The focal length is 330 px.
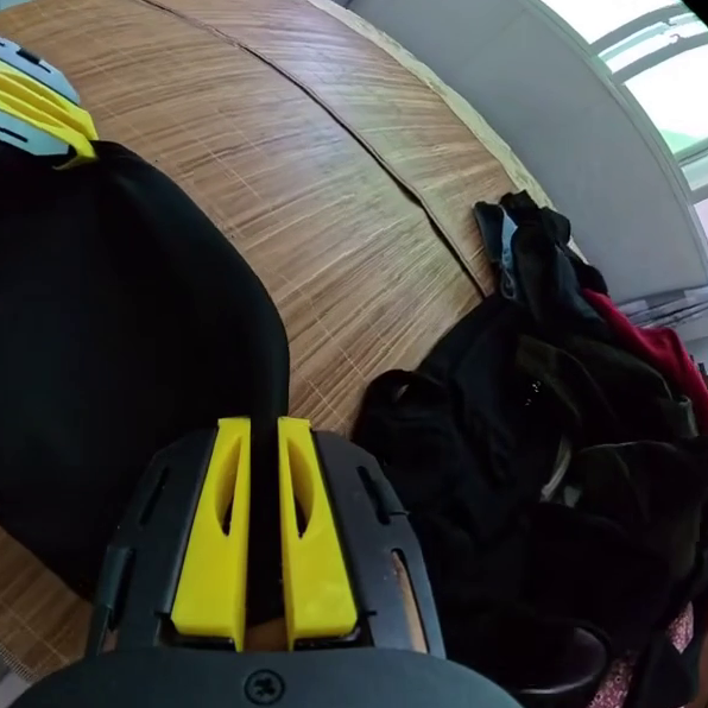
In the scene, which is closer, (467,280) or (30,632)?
(30,632)

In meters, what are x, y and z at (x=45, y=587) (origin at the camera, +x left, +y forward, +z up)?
(0.219, 0.125, -0.160)

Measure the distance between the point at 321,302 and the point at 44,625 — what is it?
39.4cm

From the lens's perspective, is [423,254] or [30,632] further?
[423,254]

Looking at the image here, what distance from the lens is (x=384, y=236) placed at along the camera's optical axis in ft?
1.46

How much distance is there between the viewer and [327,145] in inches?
18.00

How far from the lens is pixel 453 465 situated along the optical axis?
339 mm

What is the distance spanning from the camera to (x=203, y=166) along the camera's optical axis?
12.98 inches

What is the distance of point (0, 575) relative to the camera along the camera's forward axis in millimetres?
105

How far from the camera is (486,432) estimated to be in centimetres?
39.3

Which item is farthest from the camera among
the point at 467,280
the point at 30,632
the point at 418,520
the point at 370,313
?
the point at 467,280

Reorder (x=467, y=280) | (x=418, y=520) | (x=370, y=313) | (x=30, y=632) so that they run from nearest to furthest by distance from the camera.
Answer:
(x=30, y=632)
(x=418, y=520)
(x=370, y=313)
(x=467, y=280)

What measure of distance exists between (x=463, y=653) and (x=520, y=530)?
0.18 metres

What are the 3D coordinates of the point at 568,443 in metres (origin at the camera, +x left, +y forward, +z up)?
(-0.317, 0.428, -0.107)

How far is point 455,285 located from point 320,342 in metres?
0.27

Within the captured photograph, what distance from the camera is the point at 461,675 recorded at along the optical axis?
1.54 inches

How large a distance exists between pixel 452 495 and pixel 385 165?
485 mm

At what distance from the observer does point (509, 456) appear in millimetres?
389

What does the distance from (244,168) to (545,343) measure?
478 mm

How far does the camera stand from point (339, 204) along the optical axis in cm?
42.2

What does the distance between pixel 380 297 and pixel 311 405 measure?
6.60 inches

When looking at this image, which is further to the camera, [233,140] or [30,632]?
[233,140]

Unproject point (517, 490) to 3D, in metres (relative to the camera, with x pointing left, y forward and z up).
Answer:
(-0.212, 0.373, -0.153)
